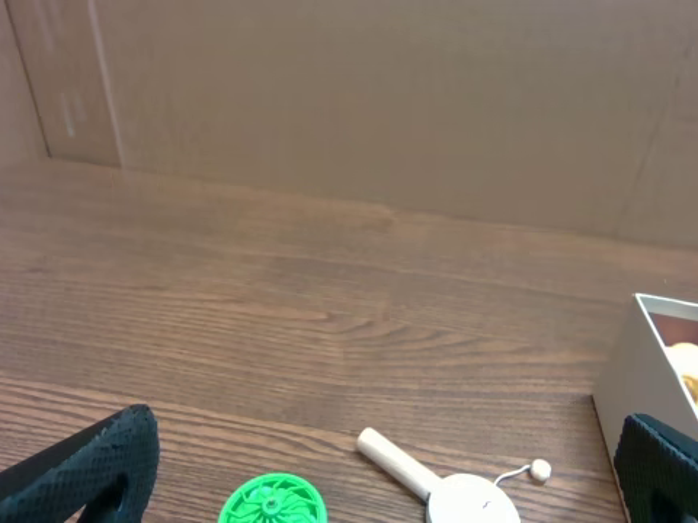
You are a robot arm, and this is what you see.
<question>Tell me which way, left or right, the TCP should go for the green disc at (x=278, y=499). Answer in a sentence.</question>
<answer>Relative to the end effector, the green disc at (x=278, y=499) falls on the left.</answer>
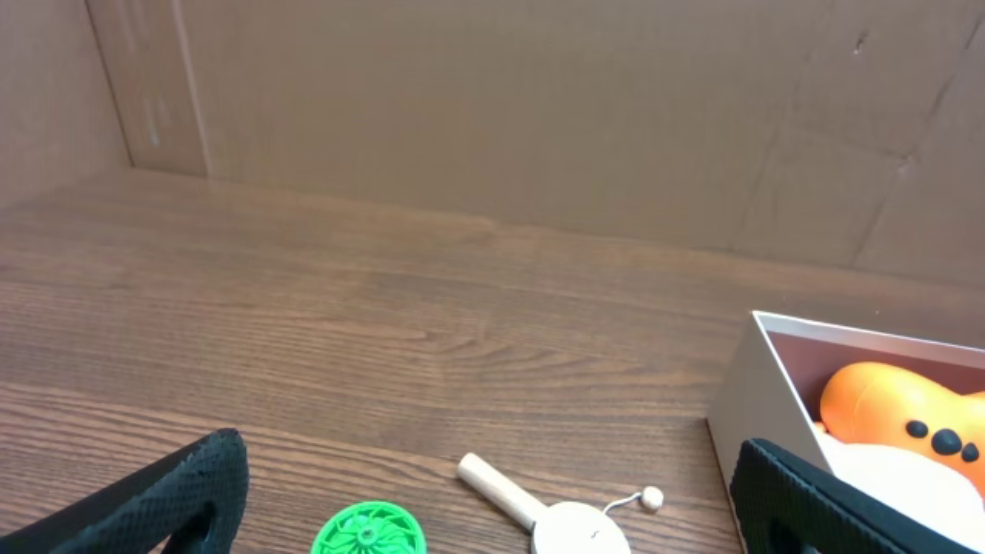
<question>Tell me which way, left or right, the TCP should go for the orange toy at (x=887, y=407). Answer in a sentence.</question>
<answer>Relative to the end effector, the orange toy at (x=887, y=407) falls on the right.</answer>
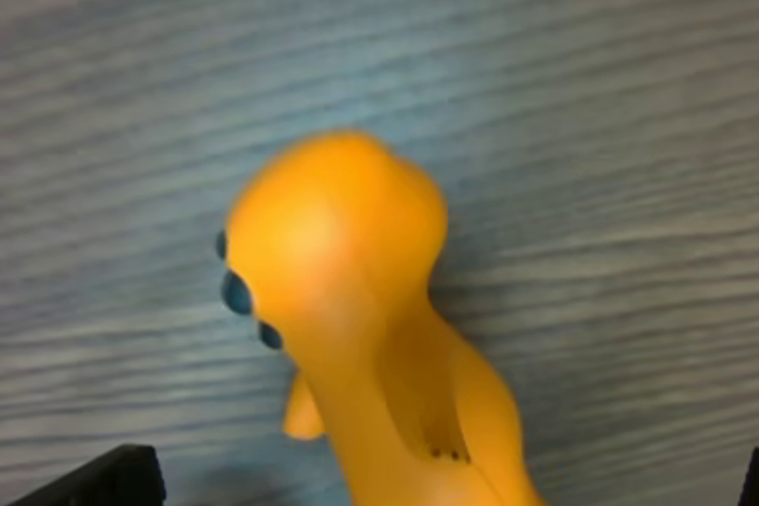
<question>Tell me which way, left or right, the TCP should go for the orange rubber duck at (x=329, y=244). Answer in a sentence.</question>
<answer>Relative to the end effector, the orange rubber duck at (x=329, y=244) falls on the left.</answer>
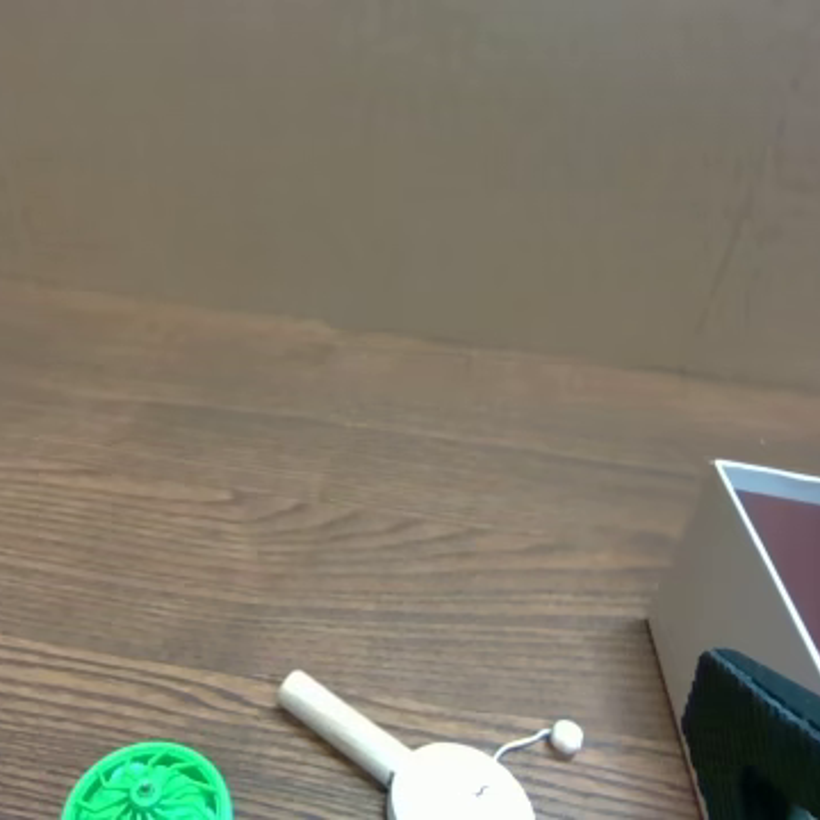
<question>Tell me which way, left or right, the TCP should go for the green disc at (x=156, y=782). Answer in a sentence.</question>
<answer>Relative to the end effector, the green disc at (x=156, y=782) falls on the left.</answer>
